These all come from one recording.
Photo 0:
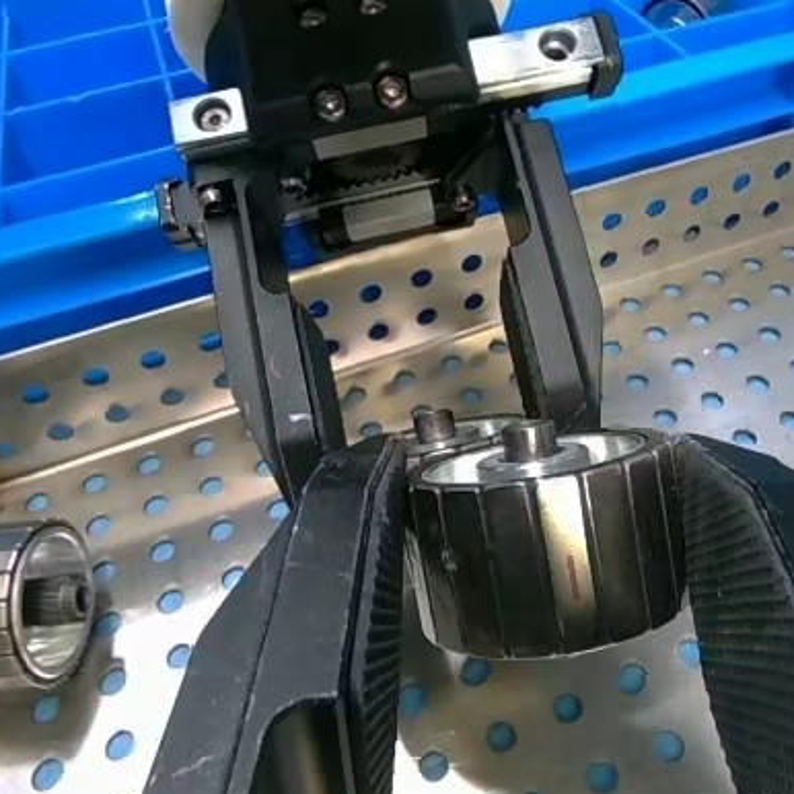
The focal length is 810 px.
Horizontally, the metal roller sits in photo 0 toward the right.
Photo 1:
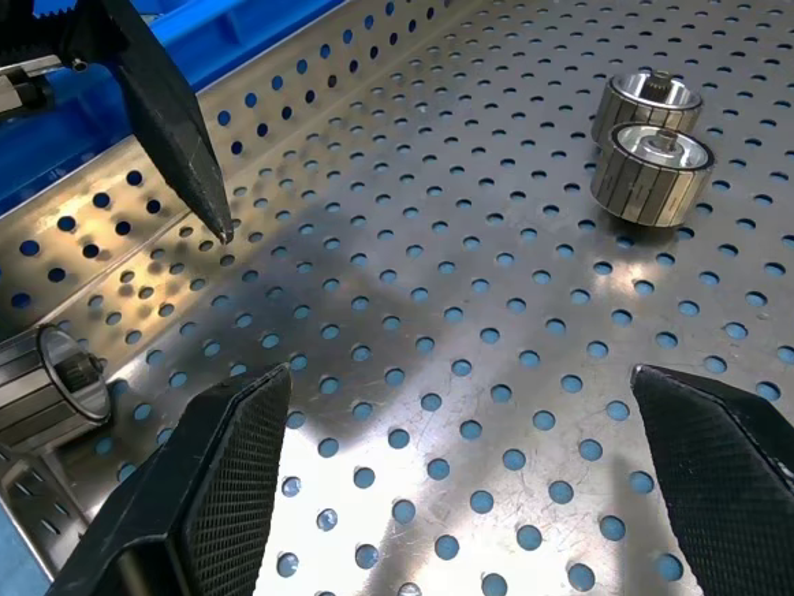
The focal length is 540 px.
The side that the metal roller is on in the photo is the right.
